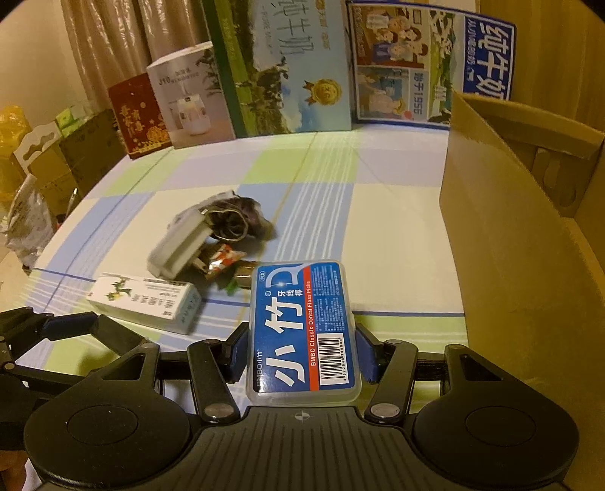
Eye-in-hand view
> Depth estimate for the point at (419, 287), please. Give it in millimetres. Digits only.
219
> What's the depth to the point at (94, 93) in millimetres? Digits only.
1177
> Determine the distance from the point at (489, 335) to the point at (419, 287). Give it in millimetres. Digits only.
84
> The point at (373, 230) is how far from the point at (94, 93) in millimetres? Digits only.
1935
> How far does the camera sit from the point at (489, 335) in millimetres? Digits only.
141
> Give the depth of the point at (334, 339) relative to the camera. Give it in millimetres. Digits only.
121
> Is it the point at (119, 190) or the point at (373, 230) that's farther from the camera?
point at (119, 190)
